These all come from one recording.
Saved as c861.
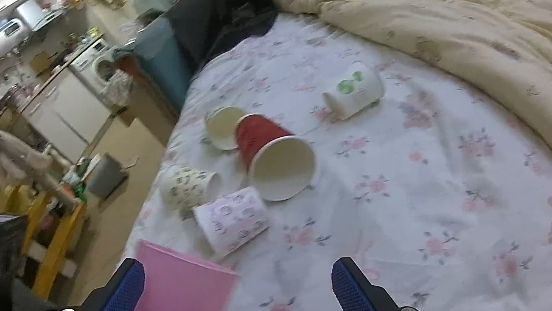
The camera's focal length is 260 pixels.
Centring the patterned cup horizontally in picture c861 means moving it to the right.
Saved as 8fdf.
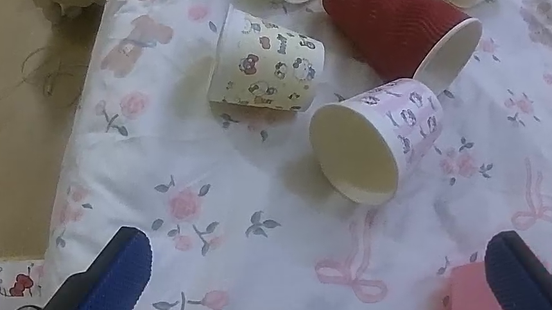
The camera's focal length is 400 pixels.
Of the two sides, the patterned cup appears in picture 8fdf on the right.
